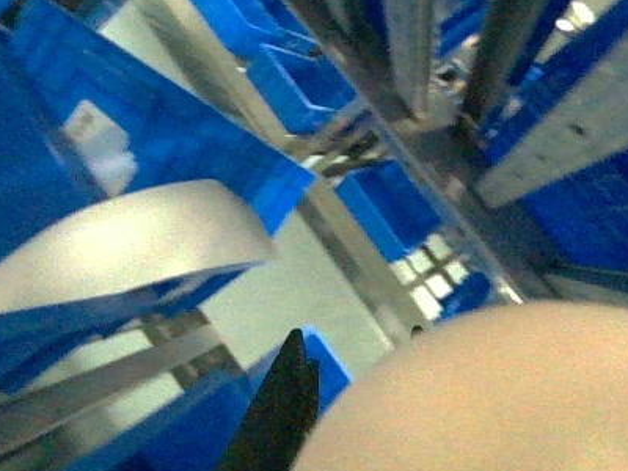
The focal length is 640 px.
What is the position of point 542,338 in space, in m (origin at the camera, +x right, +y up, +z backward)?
(0.027, -0.012, -0.075)

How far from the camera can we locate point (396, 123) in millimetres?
713

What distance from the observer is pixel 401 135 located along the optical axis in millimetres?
709

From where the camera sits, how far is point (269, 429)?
9.0cm

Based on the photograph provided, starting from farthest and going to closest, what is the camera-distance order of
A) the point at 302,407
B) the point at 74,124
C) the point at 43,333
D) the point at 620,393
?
the point at 74,124
the point at 43,333
the point at 302,407
the point at 620,393

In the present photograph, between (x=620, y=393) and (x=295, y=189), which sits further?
(x=295, y=189)

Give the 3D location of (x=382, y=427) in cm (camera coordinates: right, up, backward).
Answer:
(0.8, -2.3, -7.5)

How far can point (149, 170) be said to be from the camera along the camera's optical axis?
676 mm

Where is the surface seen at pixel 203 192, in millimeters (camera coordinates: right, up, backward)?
(-110, 43, -628)

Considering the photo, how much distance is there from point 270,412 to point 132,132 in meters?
0.64

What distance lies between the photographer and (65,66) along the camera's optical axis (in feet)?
2.18

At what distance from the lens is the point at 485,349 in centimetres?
7.6

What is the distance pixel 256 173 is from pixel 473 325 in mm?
672

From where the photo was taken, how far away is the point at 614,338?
0.239ft

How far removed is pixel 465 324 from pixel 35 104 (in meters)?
0.62

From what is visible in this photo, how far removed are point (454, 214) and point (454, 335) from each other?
2.062 feet

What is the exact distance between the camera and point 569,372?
0.07m

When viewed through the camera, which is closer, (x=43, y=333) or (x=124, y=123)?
(x=43, y=333)

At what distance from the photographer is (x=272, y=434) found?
0.09 m

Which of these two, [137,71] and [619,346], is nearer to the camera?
[619,346]

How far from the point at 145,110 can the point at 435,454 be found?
67.1cm

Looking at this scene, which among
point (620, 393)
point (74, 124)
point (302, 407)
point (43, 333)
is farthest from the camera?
point (74, 124)

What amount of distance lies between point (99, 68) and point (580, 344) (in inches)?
26.71
